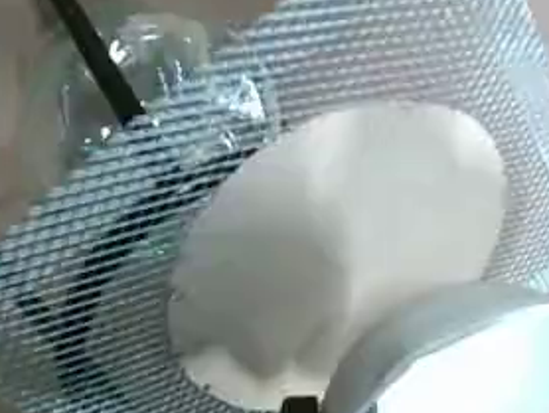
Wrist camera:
1. How far apart are point <190, 220> and the white crucible located at <476, 376> in real space, point to point? Measure in meters. A rough figure will do.
A straight line from point <190, 220> to the white crucible located at <476, 376> would be 0.07 meters long.
2. Please tell me the depth of point <405, 362> as seen from the camera. Measure in meters. A rough figure will do.
Point <405, 362> lies at roughly 0.13 meters from the camera.
3. Give me the depth of point <540, 352>. Measure in meters. A rough figure will do.
The image puts point <540, 352> at a depth of 0.15 meters.
4. Range to the white crucible located at <476, 376>? Measure in meters. A rough figure will do.
The depth of the white crucible located at <476, 376> is 0.16 meters.
5. Is point <180, 242> farther from the camera than point <145, 22>? Write 1 for yes and 0 for no.
0
6. I'd like to know the distance between point <180, 242> and point <166, 384>. Measure in meters. A rough figure will do.
From point <180, 242> to point <166, 384> it is 0.04 meters.
7. Report the depth value at point <190, 220>. Measure in meters. A rough figure will do.
Looking through the camera, point <190, 220> is about 0.15 meters away.
8. What's the distance to point <166, 384> from the camera position? Measure in meters. A rough figure will do.
Point <166, 384> lies at roughly 0.17 meters from the camera.
